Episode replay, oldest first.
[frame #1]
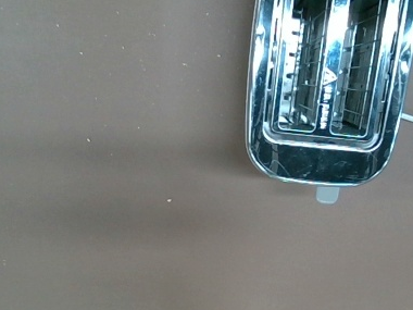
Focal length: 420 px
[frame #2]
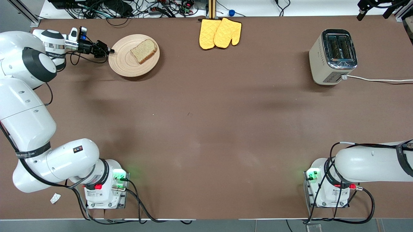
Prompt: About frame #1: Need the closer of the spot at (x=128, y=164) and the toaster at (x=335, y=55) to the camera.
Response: the toaster at (x=335, y=55)

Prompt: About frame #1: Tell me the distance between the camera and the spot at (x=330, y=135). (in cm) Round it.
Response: 41 centimeters

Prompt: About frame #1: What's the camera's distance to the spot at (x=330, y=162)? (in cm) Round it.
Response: 41 centimeters

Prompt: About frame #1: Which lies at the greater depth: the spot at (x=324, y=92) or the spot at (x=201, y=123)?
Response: the spot at (x=201, y=123)

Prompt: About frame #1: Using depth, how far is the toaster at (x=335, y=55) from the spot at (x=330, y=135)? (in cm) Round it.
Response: 8 centimeters

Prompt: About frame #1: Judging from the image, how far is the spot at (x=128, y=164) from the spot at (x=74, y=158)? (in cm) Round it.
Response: 8 centimeters

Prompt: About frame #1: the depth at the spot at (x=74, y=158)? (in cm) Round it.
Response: 63 centimeters

